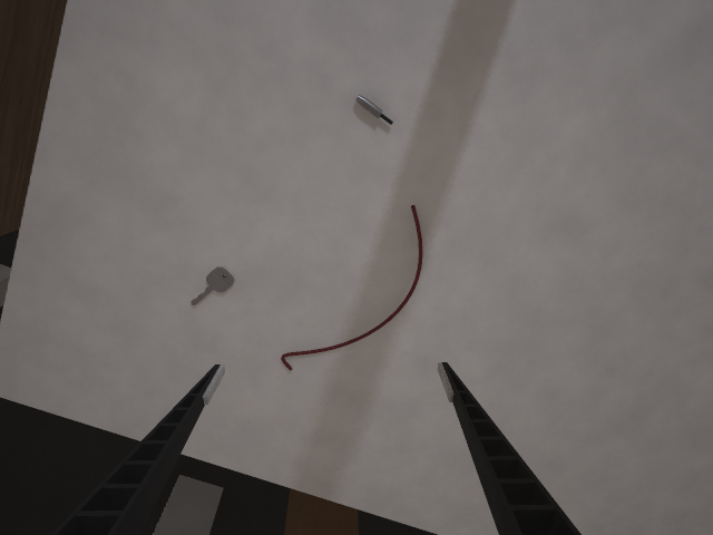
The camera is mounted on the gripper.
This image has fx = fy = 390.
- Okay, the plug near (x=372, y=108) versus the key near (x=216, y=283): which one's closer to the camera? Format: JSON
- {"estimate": "plug"}
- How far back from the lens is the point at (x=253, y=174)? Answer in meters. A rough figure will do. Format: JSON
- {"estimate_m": 0.39}
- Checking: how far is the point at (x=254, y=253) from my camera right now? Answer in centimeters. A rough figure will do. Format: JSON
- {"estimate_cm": 42}
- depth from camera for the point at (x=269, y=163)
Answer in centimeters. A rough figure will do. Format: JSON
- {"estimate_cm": 38}
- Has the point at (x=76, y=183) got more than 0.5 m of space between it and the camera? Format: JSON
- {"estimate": false}
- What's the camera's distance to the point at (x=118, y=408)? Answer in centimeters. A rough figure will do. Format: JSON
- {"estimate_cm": 48}
